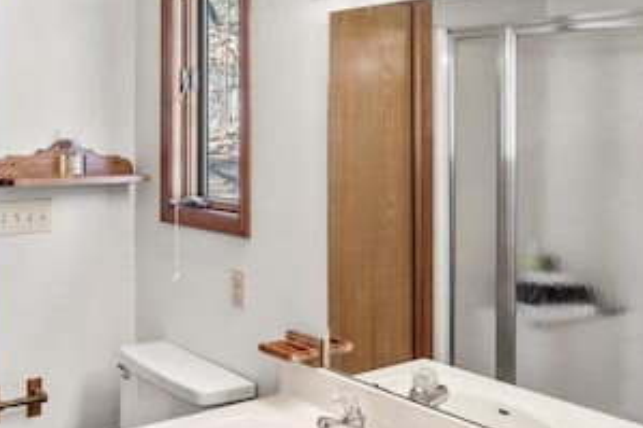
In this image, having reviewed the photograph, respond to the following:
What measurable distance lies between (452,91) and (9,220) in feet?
4.73

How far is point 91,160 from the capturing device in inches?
98.3

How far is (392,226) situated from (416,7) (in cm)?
48

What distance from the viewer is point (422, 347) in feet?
5.83

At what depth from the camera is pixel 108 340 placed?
2.68m

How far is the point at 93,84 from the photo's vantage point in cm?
254

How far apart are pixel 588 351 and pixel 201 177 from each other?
1.30 metres

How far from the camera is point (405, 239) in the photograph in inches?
70.8

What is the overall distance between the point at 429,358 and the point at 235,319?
702 millimetres

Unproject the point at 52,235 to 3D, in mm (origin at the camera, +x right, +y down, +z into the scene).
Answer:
(-852, 70, 2497)

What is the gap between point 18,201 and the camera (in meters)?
2.40

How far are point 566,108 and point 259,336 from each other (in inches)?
42.3

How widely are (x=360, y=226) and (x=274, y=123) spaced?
405mm

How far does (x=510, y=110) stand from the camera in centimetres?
157

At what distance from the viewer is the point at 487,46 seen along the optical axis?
1.61 m

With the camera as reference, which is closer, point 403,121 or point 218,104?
point 403,121

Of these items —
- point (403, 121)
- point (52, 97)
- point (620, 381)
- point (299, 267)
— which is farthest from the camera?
point (52, 97)

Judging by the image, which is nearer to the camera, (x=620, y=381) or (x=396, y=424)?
(x=620, y=381)

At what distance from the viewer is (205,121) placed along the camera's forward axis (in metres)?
2.40

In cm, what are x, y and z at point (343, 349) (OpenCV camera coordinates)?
(4, 31, 195)

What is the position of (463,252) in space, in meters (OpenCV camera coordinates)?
(0.28, 0.07, 1.69)

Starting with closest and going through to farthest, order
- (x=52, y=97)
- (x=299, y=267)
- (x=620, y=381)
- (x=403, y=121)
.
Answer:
1. (x=620, y=381)
2. (x=403, y=121)
3. (x=299, y=267)
4. (x=52, y=97)
